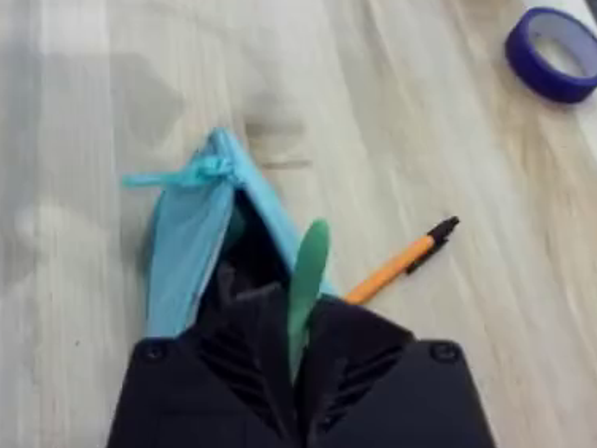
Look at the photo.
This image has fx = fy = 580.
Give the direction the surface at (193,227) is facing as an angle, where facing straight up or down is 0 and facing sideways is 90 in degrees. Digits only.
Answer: 66
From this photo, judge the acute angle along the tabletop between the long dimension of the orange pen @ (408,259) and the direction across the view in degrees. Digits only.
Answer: 41
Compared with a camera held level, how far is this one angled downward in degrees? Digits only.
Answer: 55
